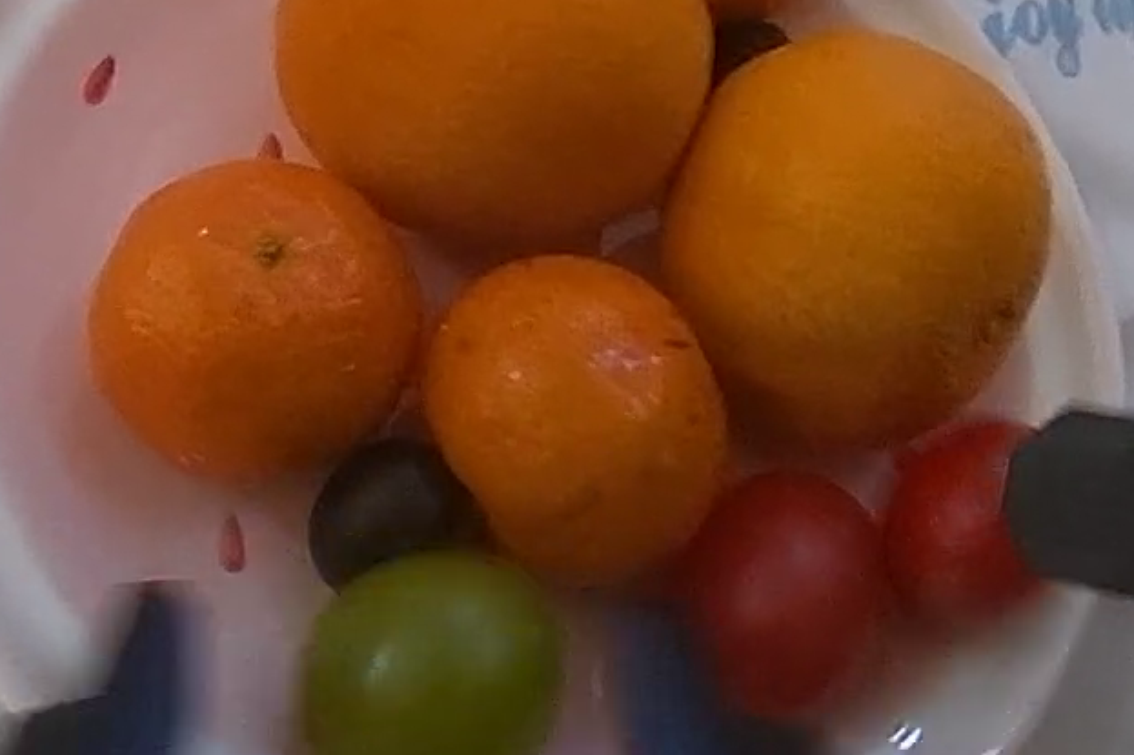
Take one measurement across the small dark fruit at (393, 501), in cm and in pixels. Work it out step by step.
Real span: about 2.1 cm
Opposite edges: (306, 528), (460, 482)
Span in the image = sqrt((460 - 306)^2 + (528 - 482)^2) = 161 px
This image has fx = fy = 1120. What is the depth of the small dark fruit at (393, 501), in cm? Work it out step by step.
Distance from the camera = focal length * real span / span in the image = 1120 * 2.1 / 161 = 14.6 cm
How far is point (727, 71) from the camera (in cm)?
17.1
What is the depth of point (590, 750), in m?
0.145
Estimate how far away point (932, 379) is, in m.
0.145
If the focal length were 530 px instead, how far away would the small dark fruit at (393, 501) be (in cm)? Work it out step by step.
Distance from the camera = focal length * real span / span in the image = 530 * 2.1 / 161 = 6.9 cm
